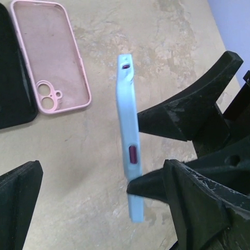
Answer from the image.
How far to the side of the end effector does the empty pink case near (52, 52) lie? Answer in metres. Roughly is fine. -> Looks like 0.08m left.
State whether the light blue phone case near (128, 140) appears left or right of the gripper. -> Right, judging by the image.
How far is the light blue phone case near (128, 140) from where the picture was taken? Answer in metres. Roughly is fine. -> It's 0.15m away.
